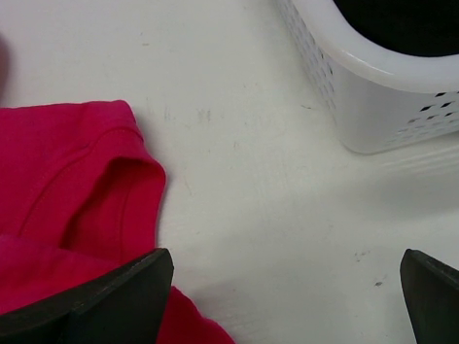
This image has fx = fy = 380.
Which side of the basket seen at 390,99 do I nudge, left or right, so it ends up farther from the middle of the image?
A. right
B. left
B

When the basket seen at 390,99 is dragged toward the photo's centre, which side of it trails, right or left?
A. left
B. right
B

